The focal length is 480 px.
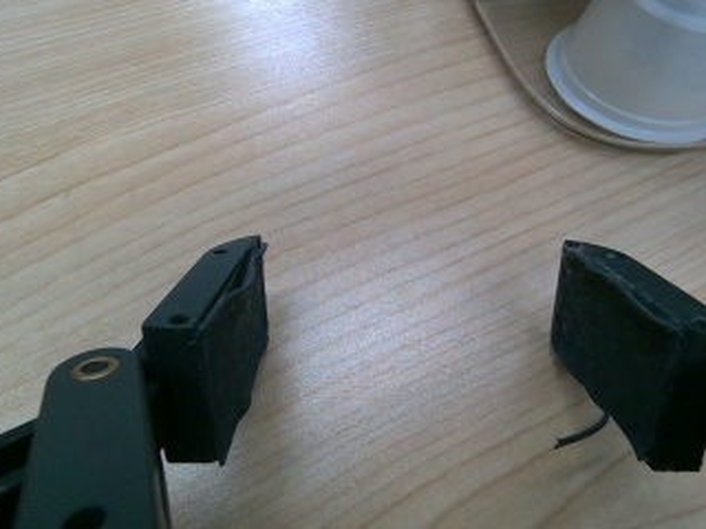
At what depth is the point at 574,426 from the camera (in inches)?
3.90

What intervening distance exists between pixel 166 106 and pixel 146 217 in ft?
0.129

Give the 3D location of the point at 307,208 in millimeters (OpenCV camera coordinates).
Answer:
(-12, -15, 126)

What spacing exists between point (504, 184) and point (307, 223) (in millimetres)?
54

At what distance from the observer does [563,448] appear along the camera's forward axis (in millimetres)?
97

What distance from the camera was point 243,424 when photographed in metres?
0.101

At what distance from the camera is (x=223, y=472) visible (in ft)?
0.316

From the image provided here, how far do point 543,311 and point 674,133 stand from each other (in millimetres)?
69

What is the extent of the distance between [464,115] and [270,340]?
8.6 centimetres

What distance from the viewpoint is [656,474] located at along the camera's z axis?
0.094 metres

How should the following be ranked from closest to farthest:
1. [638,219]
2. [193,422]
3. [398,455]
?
[193,422] → [398,455] → [638,219]

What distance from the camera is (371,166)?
0.132 m

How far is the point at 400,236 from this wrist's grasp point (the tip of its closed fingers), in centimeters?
1.4

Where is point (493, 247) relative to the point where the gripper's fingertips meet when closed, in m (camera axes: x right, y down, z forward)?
(0.023, -0.006, 0.008)

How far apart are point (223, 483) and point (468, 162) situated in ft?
0.327

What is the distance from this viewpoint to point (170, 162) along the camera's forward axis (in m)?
0.134

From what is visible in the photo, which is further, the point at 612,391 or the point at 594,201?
the point at 594,201

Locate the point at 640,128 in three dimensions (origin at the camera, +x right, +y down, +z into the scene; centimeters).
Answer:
(8.1, -3.8, 13.2)

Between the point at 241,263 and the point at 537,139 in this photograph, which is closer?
the point at 241,263

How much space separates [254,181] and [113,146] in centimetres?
4.3

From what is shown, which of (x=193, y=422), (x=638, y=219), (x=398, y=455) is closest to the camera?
(x=193, y=422)

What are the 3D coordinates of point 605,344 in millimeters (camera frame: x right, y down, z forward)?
(41, 13, 76)

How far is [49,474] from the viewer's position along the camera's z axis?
46 mm

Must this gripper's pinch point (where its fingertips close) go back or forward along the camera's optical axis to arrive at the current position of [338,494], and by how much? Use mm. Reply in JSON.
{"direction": "back", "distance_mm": 17}

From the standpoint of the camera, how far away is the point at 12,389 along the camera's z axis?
0.105 metres

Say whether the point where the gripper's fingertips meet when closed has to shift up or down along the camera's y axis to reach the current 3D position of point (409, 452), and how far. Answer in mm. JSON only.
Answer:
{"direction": "down", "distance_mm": 36}

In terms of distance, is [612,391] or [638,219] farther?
[638,219]
